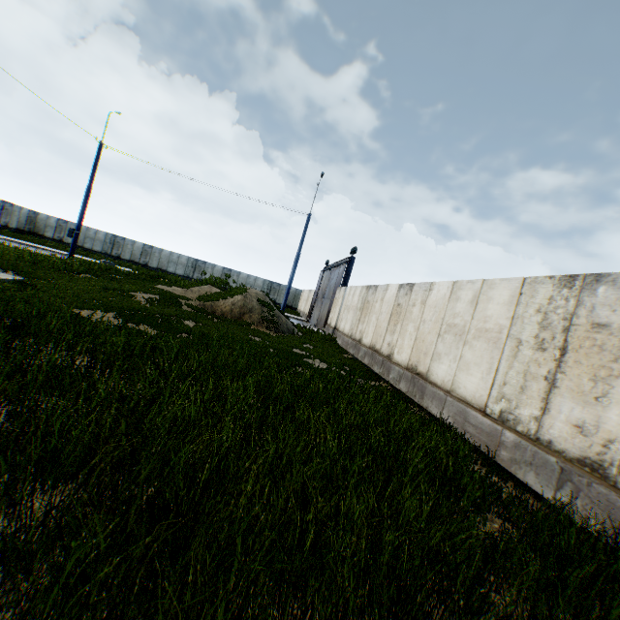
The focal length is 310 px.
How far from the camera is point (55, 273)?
40.2 feet

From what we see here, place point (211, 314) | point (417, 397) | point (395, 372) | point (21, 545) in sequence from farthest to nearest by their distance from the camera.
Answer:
point (211, 314)
point (395, 372)
point (417, 397)
point (21, 545)

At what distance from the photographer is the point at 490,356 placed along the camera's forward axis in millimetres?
6715

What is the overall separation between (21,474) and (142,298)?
1093 cm

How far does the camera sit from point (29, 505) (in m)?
2.32

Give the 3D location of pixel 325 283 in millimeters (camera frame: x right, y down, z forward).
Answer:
(1525, -2542, 29578)

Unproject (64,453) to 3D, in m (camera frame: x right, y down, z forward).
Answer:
(-2.07, 1.21, 2.61)

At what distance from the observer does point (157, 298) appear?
12367 mm

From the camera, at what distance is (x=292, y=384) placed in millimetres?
6477

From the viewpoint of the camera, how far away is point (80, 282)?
11.5 m

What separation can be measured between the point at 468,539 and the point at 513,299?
203 inches

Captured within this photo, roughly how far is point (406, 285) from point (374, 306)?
2.90 metres

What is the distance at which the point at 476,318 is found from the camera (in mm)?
7500

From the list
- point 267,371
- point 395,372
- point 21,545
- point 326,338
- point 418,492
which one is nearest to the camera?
point 21,545

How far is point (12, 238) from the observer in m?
27.0

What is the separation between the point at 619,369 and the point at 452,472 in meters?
2.74

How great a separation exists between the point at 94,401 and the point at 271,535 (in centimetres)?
235

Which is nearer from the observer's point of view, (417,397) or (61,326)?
(61,326)

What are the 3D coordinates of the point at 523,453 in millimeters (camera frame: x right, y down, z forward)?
(3669, 2471, 5324)

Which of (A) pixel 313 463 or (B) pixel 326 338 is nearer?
(A) pixel 313 463

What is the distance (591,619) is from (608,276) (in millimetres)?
4466

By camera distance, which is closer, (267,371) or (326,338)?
(267,371)

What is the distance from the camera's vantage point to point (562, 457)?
4742mm
